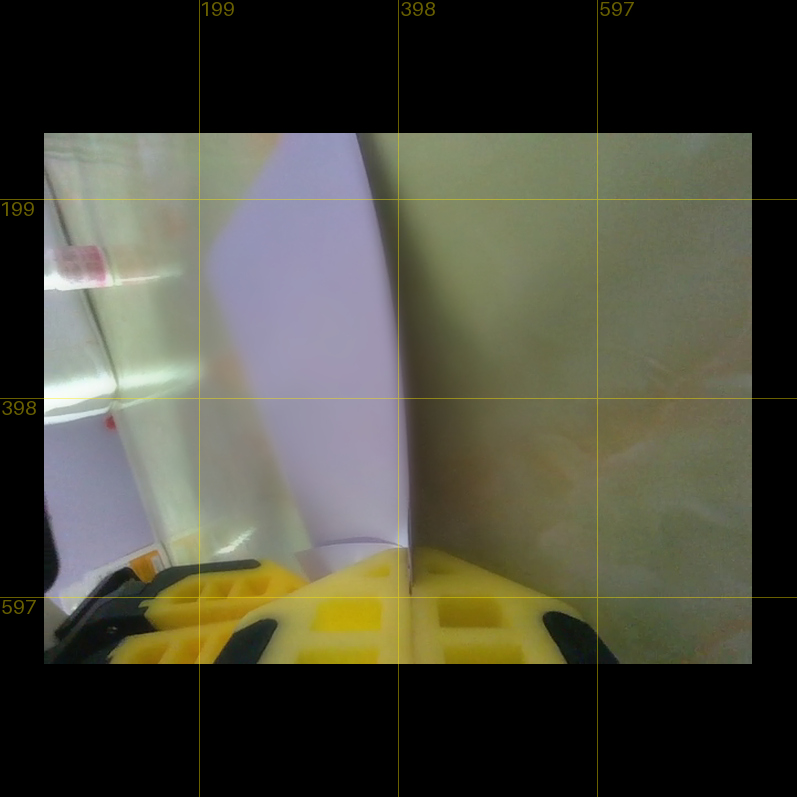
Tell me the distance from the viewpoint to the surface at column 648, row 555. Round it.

0.06 m

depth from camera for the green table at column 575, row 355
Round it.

0.06 m

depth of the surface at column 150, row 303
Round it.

0.25 m

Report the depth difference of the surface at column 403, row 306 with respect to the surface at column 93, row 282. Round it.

-0.22 m

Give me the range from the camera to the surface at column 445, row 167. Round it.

0.07 m

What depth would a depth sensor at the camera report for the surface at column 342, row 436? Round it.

0.12 m

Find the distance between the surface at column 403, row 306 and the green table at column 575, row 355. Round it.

0.04 m

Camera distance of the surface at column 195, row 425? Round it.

0.25 m

